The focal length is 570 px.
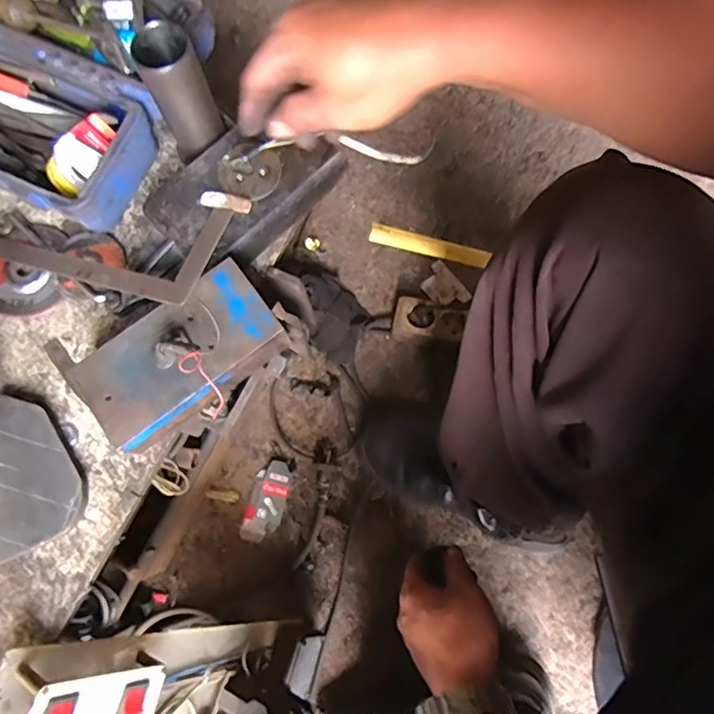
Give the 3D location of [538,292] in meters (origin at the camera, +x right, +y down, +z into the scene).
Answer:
(0.112, -0.040, 0.348)

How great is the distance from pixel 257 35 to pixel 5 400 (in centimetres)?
74.4

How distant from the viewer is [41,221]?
21.27 inches

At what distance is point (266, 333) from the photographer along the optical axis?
0.458 metres

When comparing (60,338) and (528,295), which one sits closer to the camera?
(528,295)

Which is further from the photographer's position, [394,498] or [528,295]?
[394,498]

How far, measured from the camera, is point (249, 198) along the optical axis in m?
0.500

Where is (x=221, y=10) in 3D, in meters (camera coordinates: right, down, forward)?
(-0.227, -0.581, 0.949)

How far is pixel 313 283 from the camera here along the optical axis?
794 mm

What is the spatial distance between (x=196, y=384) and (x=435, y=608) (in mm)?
258

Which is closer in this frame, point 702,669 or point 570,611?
point 702,669

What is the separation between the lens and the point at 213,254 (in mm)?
487

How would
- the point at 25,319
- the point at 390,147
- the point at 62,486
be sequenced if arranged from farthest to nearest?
the point at 390,147, the point at 25,319, the point at 62,486

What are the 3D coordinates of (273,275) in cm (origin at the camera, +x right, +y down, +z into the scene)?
(-7.7, -7.5, 52.1)

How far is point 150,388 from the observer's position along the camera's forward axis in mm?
454

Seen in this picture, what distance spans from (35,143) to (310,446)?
0.476m

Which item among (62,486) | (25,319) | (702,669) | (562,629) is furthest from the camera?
(562,629)

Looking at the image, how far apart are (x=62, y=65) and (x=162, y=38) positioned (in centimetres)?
11.9

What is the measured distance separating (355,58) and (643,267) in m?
0.188

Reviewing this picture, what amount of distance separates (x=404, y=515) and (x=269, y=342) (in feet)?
1.294

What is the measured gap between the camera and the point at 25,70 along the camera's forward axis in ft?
1.717

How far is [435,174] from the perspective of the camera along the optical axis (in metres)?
0.864

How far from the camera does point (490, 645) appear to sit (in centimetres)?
42.5
